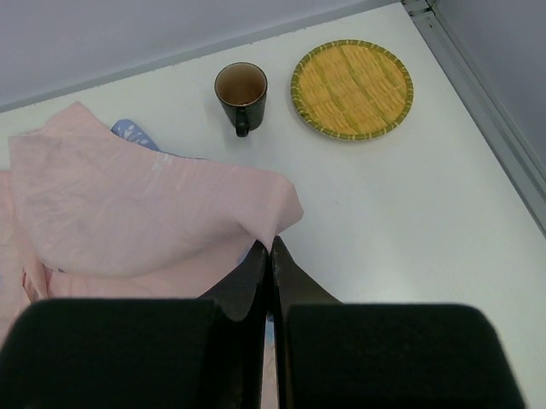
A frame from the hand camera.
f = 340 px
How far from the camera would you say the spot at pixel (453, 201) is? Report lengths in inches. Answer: 17.6
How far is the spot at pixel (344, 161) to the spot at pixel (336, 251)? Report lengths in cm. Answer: 13.0
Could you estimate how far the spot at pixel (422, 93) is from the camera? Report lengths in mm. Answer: 505
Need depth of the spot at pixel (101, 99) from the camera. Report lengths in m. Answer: 0.524
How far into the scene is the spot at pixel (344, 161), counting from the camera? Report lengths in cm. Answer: 47.1
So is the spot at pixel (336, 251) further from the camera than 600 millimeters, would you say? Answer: no
